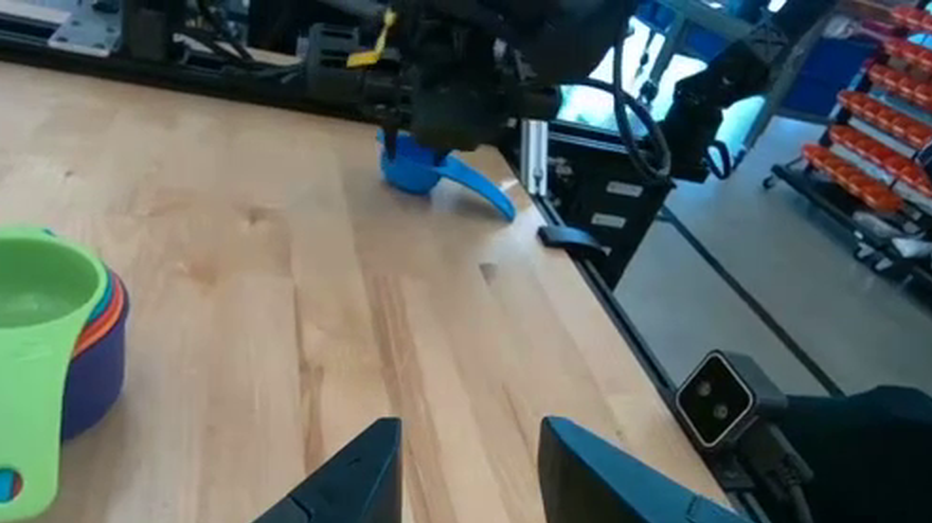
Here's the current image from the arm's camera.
Horizontally, the green cup at pixel column 0, row 292 is offset from the gripper to the left.
In the pointing direction, the distance still to close between the jaws and the green cup at pixel column 0, row 292 is 15.3 cm.
